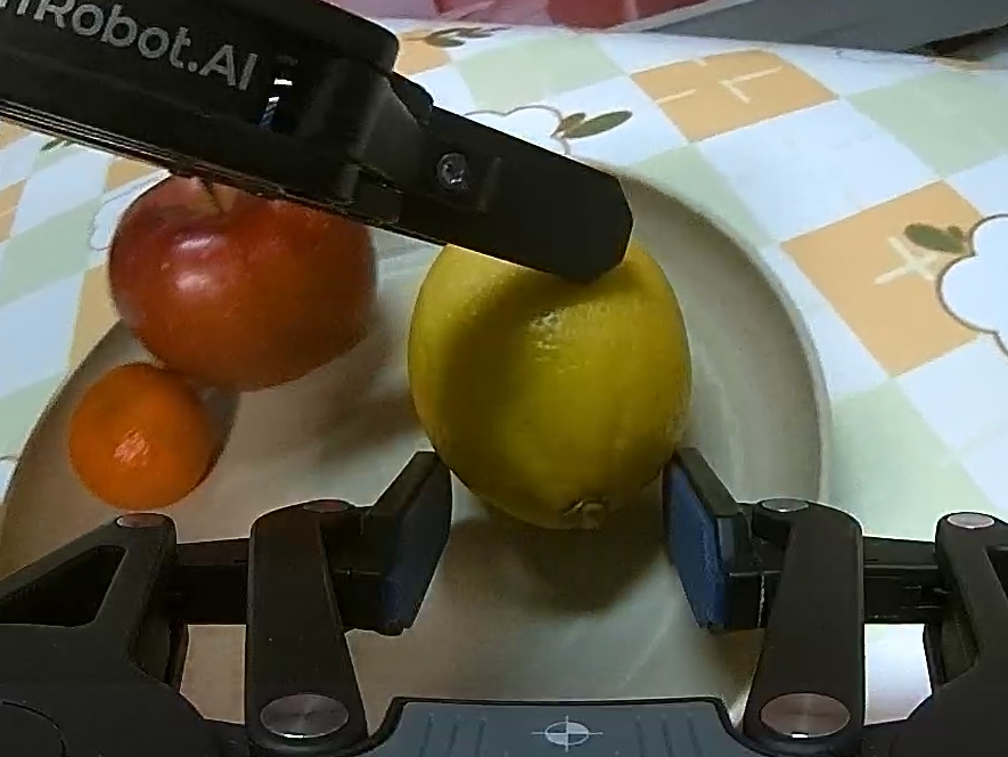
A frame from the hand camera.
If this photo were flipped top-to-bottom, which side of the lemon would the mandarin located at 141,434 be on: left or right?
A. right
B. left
B.
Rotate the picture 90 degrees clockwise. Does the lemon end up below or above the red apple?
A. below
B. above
A.
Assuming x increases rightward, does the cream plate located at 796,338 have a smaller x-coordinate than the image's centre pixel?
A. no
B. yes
A.
